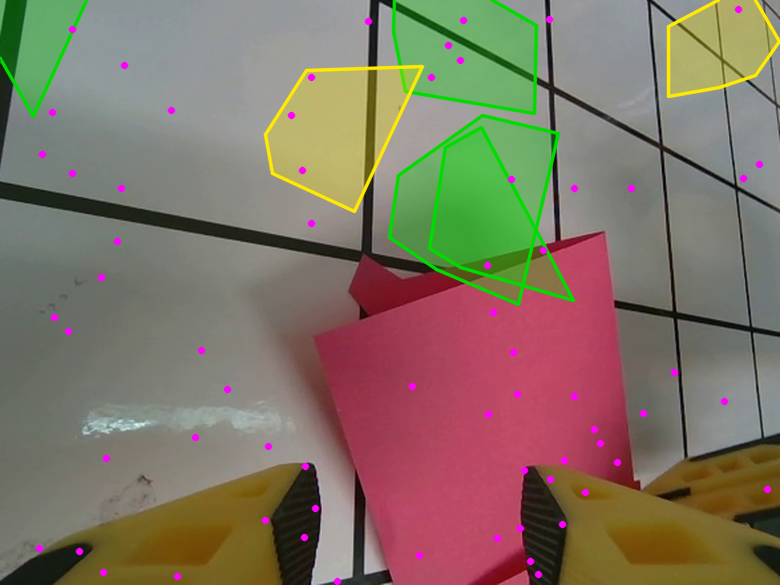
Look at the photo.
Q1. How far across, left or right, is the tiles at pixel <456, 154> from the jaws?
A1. right 1.5 centimeters

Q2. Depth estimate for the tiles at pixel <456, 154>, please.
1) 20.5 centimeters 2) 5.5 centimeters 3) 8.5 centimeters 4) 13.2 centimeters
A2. 1) 20.5 centimeters

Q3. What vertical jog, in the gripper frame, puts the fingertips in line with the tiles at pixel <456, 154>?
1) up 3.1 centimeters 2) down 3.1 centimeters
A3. 1) up 3.1 centimeters

